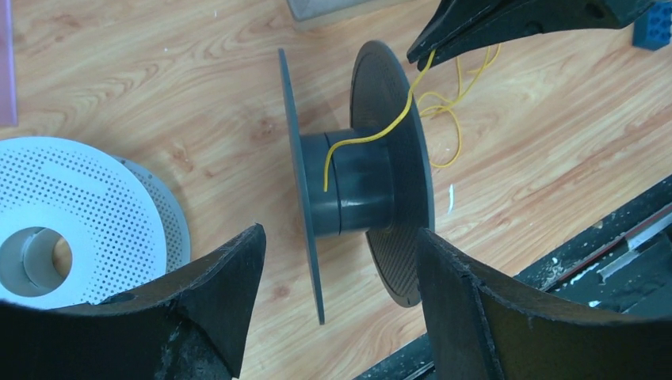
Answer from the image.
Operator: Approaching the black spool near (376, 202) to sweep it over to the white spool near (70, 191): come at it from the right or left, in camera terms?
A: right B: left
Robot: A: right
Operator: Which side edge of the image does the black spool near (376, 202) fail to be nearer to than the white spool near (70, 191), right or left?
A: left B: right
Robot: A: left
